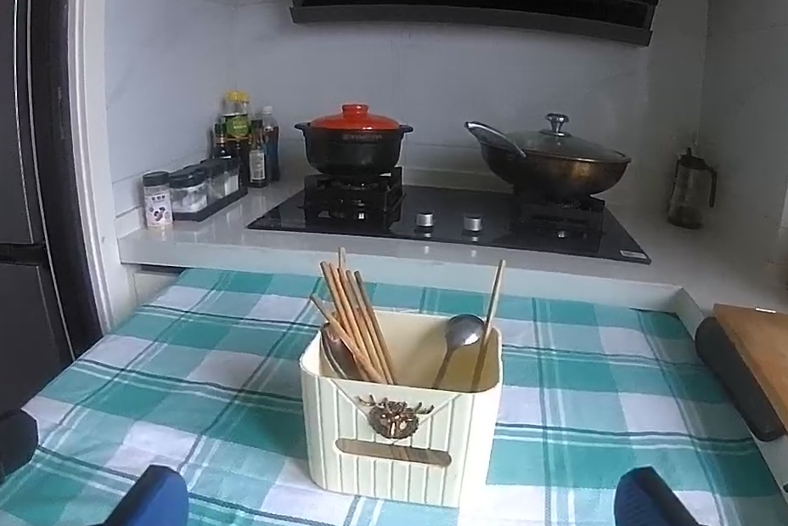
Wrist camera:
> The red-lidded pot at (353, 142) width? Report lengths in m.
0.202 meters.
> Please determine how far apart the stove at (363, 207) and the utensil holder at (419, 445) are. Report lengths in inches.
28.9 inches.
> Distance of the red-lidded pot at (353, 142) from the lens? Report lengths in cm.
101.5 centimeters.
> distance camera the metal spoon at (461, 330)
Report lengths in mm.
487 millimeters.
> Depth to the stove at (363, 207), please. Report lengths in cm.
106.5 centimeters.
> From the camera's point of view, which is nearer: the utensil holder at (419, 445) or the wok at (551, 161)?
The utensil holder.
